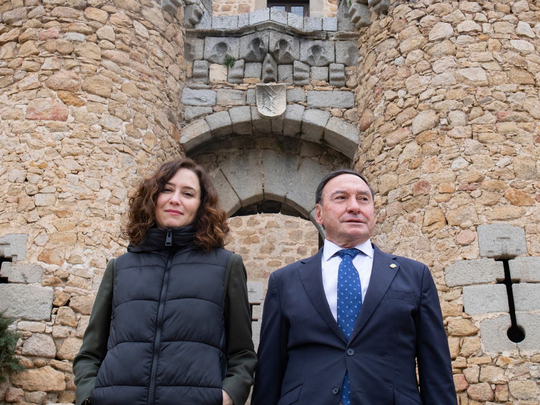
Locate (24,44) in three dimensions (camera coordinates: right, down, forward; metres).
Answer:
(-2.32, -1.49, 5.75)

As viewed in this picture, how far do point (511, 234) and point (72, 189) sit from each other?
3644mm

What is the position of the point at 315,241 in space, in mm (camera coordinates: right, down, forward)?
(910, 777, 12229)

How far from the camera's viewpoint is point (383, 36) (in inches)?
252

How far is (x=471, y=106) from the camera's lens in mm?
5502

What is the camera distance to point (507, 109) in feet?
17.8

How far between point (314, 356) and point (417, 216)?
124 inches

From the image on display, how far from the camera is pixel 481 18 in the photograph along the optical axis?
5800 mm

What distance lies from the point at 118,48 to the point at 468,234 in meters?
3.68

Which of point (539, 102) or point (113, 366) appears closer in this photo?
point (113, 366)

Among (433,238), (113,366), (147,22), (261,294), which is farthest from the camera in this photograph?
(261,294)

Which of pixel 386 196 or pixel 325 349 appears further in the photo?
pixel 386 196

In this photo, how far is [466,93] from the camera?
5.55 meters

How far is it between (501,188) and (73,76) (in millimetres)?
3899

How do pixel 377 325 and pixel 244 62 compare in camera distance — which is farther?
pixel 244 62

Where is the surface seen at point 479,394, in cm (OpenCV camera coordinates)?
(152, 139, 449)

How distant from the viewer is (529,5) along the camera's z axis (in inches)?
233

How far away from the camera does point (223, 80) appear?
273 inches

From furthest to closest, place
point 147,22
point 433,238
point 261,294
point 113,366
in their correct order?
point 261,294 → point 147,22 → point 433,238 → point 113,366

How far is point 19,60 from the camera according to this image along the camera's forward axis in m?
5.69

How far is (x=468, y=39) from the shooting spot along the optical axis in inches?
226

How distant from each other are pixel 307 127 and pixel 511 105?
216 cm

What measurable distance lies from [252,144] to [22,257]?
10.1ft
